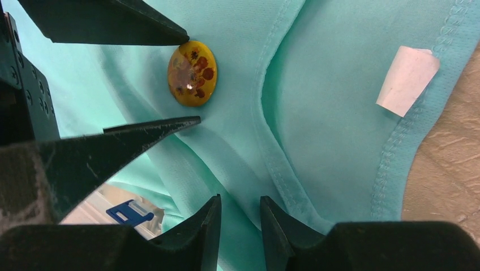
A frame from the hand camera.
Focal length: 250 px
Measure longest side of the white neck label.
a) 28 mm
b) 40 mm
a
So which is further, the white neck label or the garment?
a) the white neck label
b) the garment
b
